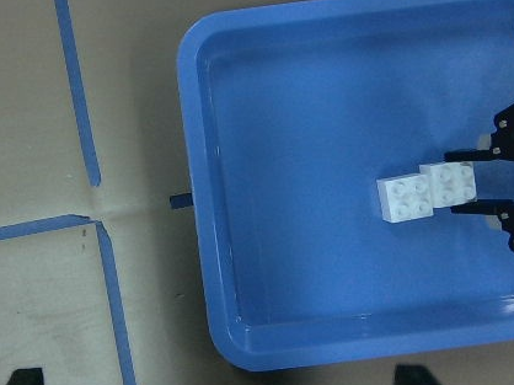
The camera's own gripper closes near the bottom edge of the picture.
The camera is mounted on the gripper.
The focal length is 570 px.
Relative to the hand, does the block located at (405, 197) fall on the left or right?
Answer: For alignment with the block located at (405, 197), the direction of travel is right.
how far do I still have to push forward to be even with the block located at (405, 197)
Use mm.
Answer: Measured along the approach axis, the fingertips are short of the block located at (405, 197) by 269 mm.
